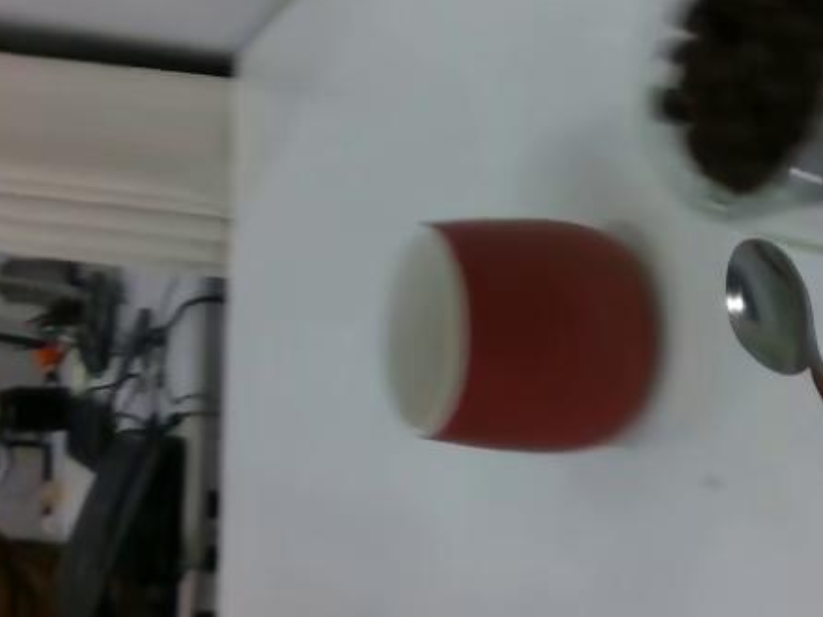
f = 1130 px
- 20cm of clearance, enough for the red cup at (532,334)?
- yep
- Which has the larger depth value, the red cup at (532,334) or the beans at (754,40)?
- The red cup, I'd say.
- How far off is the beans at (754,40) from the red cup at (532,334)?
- About 14.9cm, straight-line.
